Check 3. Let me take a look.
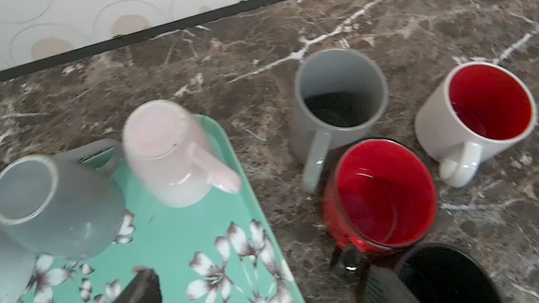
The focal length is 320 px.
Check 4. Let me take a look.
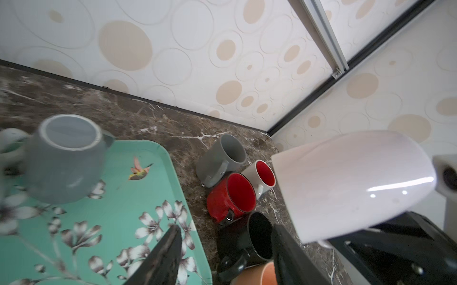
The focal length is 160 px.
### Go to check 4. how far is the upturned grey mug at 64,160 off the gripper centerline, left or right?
Best guess: 0.179 metres to the left.

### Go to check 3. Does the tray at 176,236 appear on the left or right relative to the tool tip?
Easy: left.

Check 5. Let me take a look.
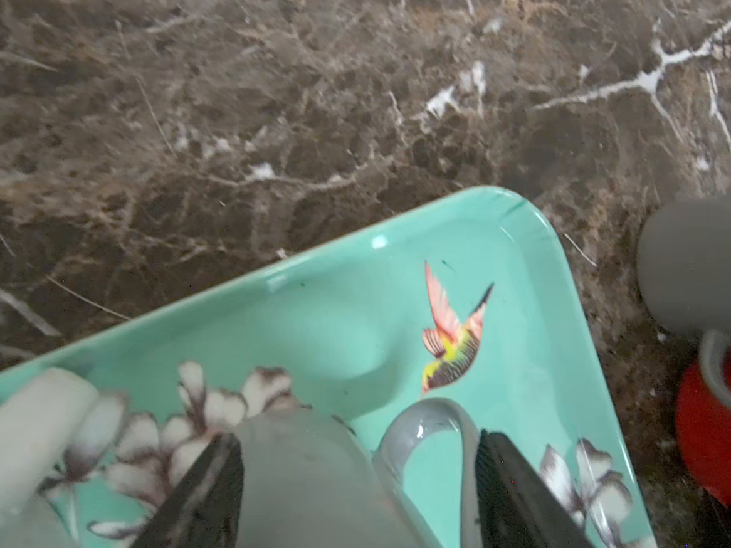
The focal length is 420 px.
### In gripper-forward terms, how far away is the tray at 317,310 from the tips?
The tray at 317,310: 0.078 metres.

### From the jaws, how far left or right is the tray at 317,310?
For the tray at 317,310: 0.016 metres to the left.

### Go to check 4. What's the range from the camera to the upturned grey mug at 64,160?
Somewhere near 0.178 metres.

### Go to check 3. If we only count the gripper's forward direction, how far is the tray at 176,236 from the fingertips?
About 0.181 metres along the axis.

